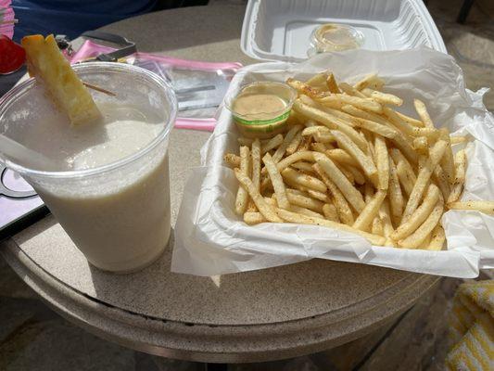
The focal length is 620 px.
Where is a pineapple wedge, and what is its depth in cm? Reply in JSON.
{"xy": [59, 79], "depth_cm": 43.4}
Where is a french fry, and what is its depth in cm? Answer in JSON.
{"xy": [329, 224], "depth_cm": 49.5}
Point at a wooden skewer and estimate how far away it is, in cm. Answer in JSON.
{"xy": [99, 89], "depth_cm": 46.9}
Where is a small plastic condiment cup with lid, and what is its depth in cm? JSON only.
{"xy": [260, 108], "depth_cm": 59.4}
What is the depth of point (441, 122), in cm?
62.6
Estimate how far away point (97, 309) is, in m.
0.480
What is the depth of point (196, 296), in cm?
48.8
